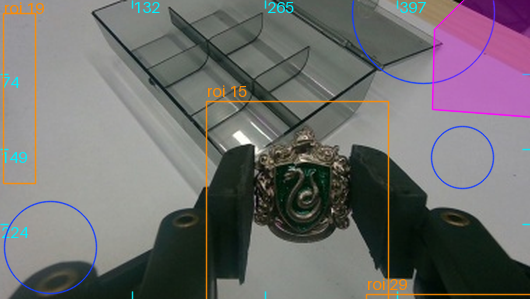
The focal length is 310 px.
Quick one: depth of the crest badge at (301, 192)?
3.4 inches.
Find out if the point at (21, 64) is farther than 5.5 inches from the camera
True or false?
True.
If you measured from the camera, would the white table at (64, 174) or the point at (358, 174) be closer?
The point at (358, 174).
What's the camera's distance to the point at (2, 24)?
11.6 inches.
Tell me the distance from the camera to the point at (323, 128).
8.3 inches.
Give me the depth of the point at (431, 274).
2.6 inches.
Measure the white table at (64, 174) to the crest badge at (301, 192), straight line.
7.6 inches.
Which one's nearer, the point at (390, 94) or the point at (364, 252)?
The point at (364, 252).
